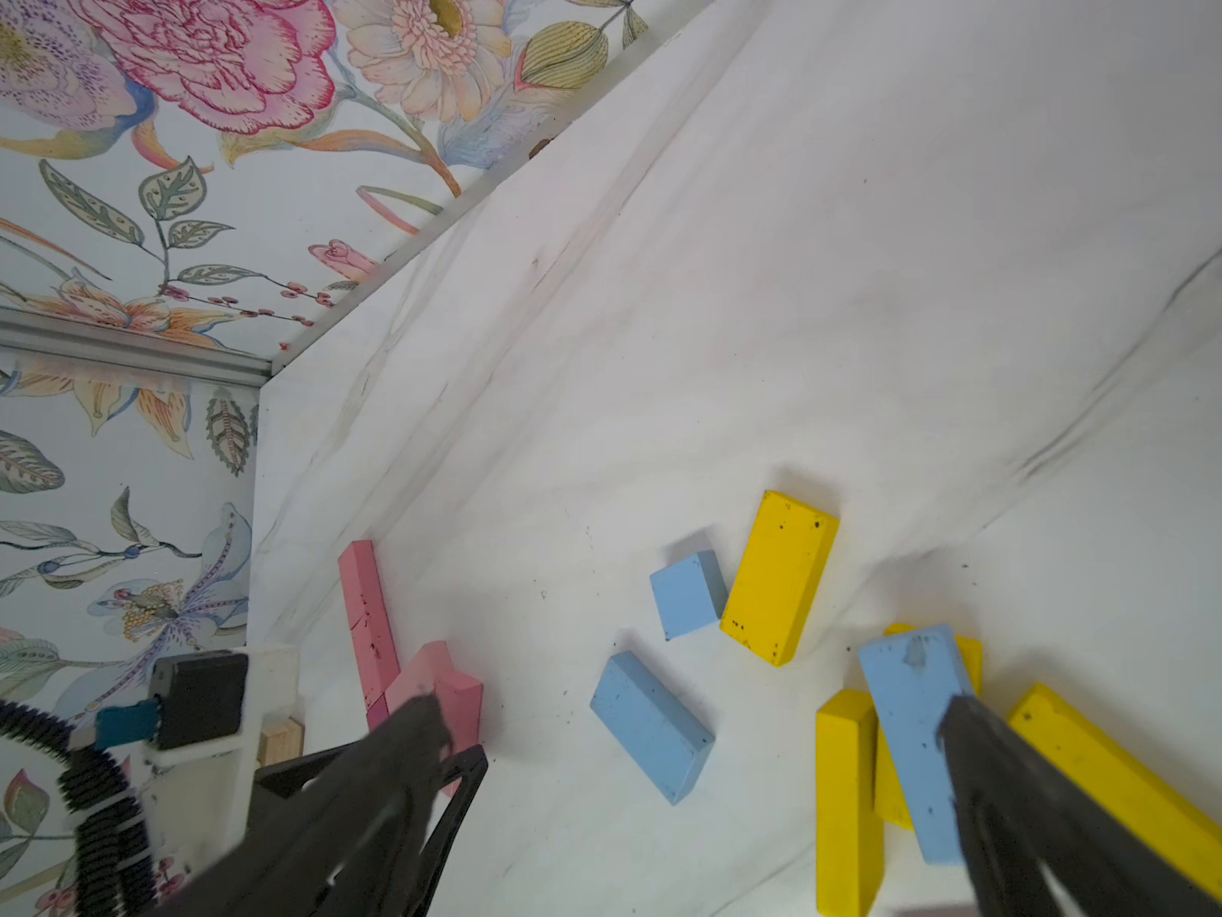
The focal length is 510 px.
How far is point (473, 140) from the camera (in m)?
0.41
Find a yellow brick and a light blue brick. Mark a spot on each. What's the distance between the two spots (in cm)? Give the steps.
Yellow brick: pixel (793, 533), depth ≈ 20.7 cm
Light blue brick: pixel (645, 717), depth ≈ 23.8 cm
Difference across the image ≈ 10.6 cm
Depth difference = 23.8 − 20.7 = 3.1 cm
Total distance = √(difference across the image² + depth difference²) = √(10.6² + 3.1²) = 11.0 cm
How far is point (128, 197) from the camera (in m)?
0.41
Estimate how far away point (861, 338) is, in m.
0.22
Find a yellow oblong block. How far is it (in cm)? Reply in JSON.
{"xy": [849, 829], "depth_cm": 16.9}
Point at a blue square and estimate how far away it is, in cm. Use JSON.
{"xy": [691, 594], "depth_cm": 23.2}
